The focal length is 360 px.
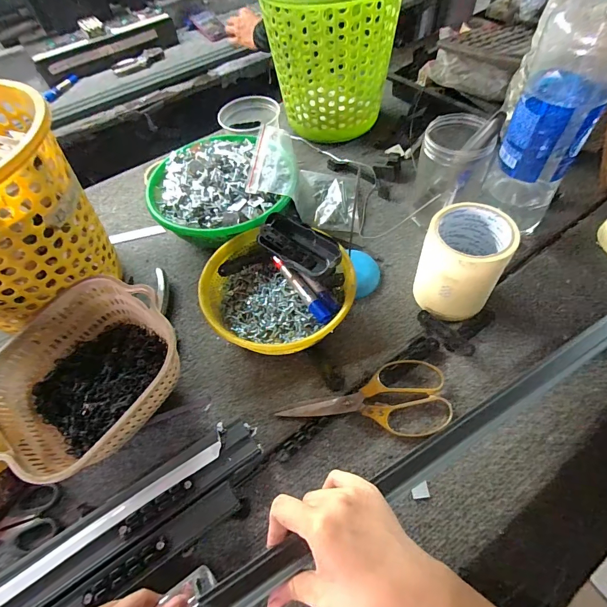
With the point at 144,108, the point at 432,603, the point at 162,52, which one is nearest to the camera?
the point at 432,603

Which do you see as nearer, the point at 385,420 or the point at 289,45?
the point at 385,420

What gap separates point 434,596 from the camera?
0.24 metres

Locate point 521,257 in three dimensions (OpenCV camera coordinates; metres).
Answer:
(0.320, -0.067, 0.531)

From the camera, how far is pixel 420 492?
14.61 inches

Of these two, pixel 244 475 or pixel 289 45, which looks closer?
pixel 244 475

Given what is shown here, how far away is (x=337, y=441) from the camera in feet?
1.33

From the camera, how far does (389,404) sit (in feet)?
1.37

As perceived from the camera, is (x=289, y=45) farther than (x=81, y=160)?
No

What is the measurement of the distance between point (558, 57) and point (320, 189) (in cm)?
34.8

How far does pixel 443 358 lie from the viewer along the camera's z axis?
0.45 m

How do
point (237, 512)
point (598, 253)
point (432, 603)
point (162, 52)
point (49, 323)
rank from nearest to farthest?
point (432, 603)
point (237, 512)
point (49, 323)
point (598, 253)
point (162, 52)

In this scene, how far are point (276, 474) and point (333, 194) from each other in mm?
428

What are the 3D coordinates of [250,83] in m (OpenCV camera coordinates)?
(-0.168, -0.694, 1.143)

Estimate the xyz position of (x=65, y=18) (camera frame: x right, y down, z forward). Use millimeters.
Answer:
(-728, -874, 1107)

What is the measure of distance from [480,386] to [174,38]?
1394 mm

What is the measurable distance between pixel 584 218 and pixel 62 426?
2.503 ft

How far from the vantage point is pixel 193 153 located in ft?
1.85

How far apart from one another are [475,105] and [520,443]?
0.59m

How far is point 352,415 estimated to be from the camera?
416mm

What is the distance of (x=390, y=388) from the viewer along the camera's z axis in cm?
42.0

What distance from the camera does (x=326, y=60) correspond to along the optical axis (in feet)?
1.84

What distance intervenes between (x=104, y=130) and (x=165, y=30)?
437mm
